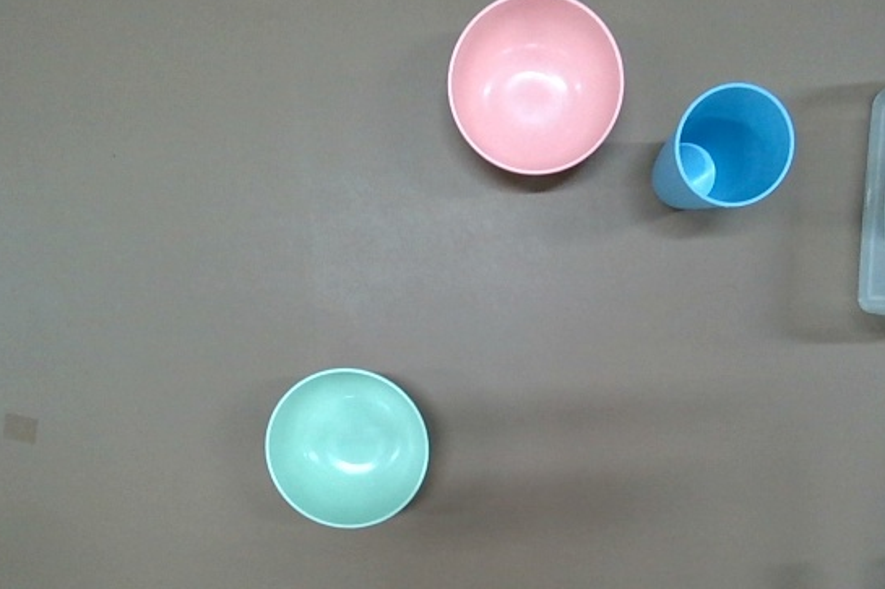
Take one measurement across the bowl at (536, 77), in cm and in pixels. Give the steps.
Actual size ≈ 13.5 cm
Opposite edges: (448, 83), (622, 83)
Apparent size = 622 − 448 = 174 px
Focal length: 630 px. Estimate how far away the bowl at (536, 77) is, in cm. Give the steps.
Distance = focal length × actual size ÷ apparent size = 630 × 13.5 ÷ 174 = 48.9 cm
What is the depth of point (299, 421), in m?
0.543
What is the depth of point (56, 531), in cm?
58.2
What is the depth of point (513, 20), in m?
0.488
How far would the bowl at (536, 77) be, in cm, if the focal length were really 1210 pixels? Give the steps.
Distance = focal length × actual size ÷ apparent size = 1210 × 13.5 ÷ 174 = 93.9 cm
